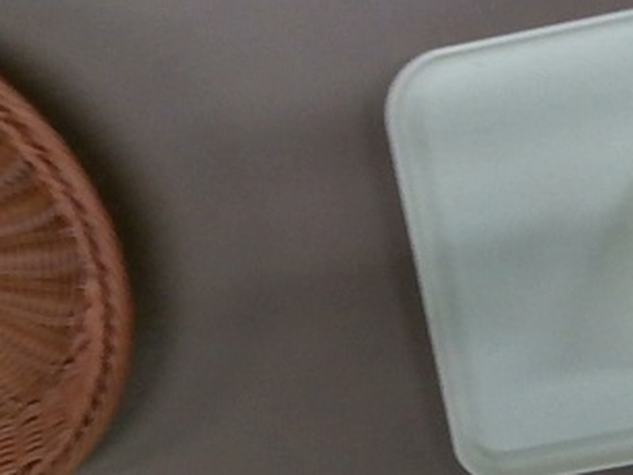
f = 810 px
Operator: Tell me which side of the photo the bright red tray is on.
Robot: The tray is on the right, but it is a pale whitish colour, not bright red.
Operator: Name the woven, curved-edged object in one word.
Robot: Basket
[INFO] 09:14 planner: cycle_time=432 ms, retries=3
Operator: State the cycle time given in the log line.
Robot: The cycle time is 432 ms.
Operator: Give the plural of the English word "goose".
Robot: Geese
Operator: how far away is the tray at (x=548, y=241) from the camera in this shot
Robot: 44.1 centimeters
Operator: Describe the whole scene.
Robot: A reddish-brown wicker basket is partly visible on the left, and a pale, whitish tray with rounded corners is partly visible on the right. Both rest on a plain dark grey surface, with an empty gap between them.
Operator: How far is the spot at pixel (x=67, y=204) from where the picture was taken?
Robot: 39.7 centimeters
